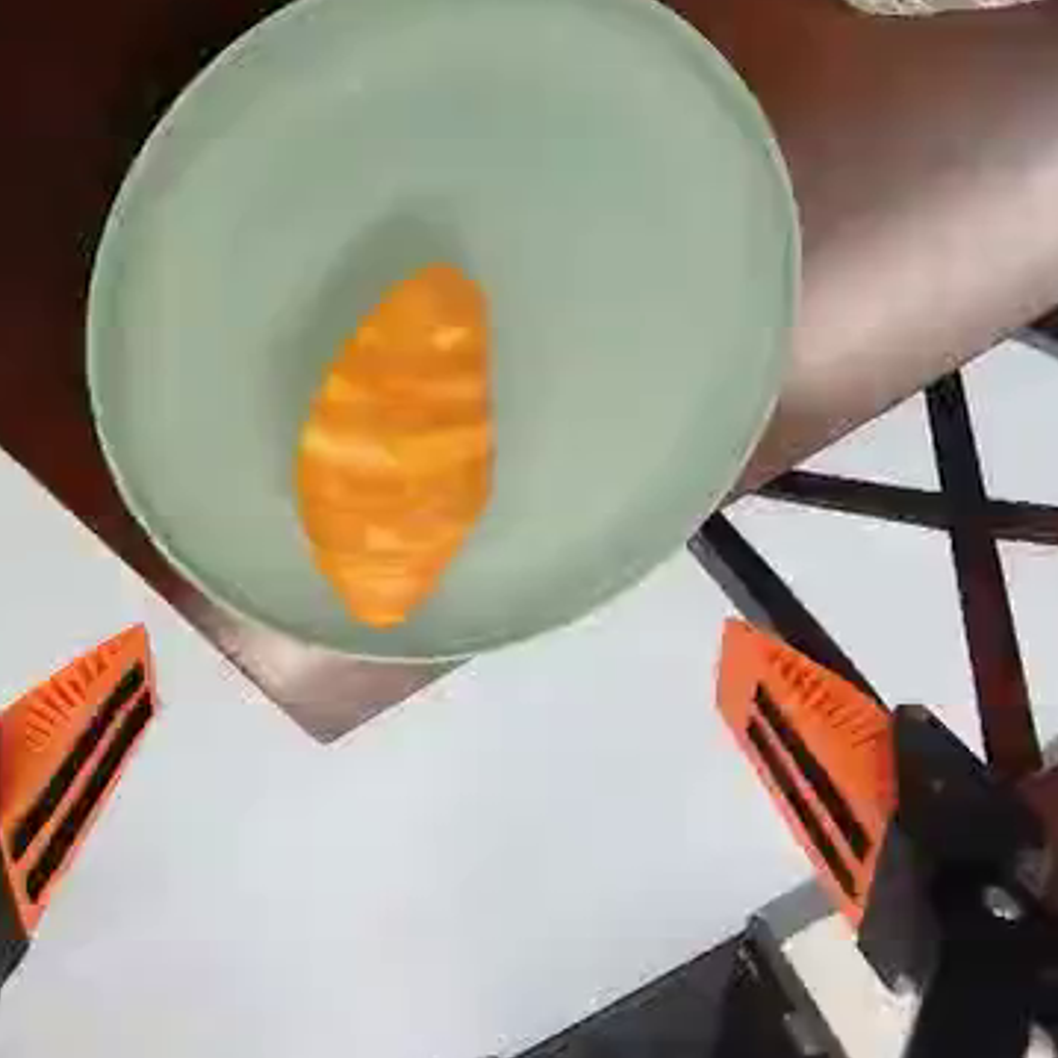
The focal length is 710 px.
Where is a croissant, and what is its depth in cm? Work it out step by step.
Location: (399, 446)
Endpoints: (299, 446), (490, 446)
Size in pixels = 490 - 299 = 191 px
Actual size ~ 6.5 cm
Distance from the camera = focal length * actual size / size in pixels = 710 * 6.5 / 191 = 24.2 cm
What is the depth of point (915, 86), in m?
0.26
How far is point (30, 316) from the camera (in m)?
0.22
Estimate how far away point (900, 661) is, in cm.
174.3
